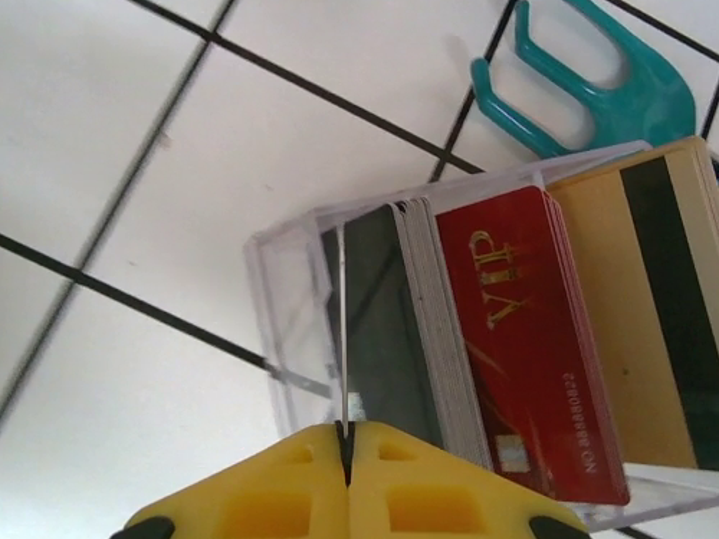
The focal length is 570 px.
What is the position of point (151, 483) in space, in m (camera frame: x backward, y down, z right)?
(-0.188, 0.071, -0.069)

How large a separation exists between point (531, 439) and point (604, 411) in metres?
0.022

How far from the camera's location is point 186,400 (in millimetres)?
193

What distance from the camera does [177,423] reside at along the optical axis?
0.191 m

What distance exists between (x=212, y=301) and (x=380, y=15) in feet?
0.423

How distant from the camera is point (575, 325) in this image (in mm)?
157

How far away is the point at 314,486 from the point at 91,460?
0.475 feet

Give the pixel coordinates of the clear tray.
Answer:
(286, 329)

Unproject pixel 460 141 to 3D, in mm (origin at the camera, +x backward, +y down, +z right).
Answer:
(-223, -50, 40)

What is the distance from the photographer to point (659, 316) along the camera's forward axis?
0.160m

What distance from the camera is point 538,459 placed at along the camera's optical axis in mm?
165

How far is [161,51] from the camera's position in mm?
203

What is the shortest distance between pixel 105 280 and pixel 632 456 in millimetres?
175

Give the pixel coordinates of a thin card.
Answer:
[342, 329]

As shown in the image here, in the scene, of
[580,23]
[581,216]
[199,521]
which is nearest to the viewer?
[199,521]

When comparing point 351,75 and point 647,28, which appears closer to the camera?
point 351,75

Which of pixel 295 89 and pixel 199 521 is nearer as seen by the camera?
pixel 199 521

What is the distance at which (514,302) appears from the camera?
16.6cm

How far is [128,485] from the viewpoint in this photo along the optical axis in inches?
7.33

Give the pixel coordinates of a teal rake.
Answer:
[649, 102]
